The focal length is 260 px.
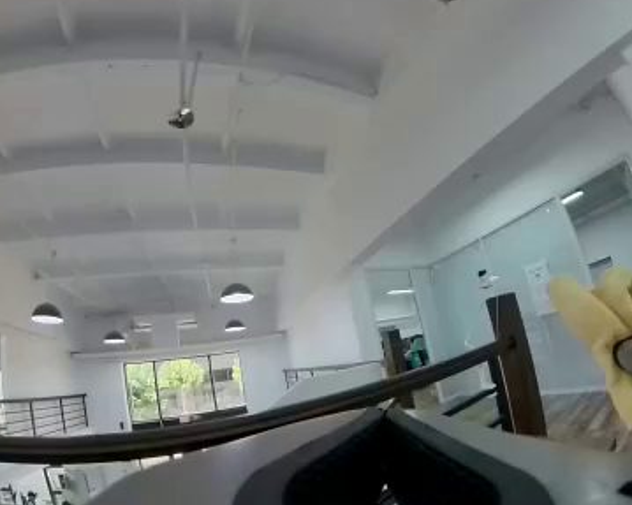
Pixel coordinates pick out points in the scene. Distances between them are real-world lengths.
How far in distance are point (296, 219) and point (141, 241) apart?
2718 mm

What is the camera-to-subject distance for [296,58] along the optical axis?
2323 mm

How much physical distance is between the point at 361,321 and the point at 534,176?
10.038ft

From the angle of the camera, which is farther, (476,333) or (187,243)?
(187,243)

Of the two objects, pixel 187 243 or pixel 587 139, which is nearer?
pixel 587 139

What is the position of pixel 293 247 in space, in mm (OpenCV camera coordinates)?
(-457, -107, 5391)

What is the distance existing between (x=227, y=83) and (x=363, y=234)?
1955mm

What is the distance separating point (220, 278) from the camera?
19.543ft

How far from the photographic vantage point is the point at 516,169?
110.39 inches

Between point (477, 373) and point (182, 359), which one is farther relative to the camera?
point (182, 359)

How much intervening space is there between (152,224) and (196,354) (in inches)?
132.19

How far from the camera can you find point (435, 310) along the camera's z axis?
4200 millimetres

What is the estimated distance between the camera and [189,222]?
171.33 inches

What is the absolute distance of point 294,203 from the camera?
4584 mm

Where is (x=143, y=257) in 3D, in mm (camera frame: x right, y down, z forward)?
(-3271, 43, 4865)

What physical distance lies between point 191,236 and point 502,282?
16.392 ft

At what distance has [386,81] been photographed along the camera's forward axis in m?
2.358

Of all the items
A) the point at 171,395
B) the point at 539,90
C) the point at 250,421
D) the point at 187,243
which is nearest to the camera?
the point at 250,421

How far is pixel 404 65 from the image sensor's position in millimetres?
2094

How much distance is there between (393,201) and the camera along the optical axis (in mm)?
2272

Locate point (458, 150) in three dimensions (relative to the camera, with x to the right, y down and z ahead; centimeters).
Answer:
(91.4, -71.1, 156.5)

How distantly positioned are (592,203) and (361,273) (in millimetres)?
5014

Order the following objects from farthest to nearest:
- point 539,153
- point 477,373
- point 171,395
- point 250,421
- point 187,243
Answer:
point 171,395
point 187,243
point 477,373
point 539,153
point 250,421
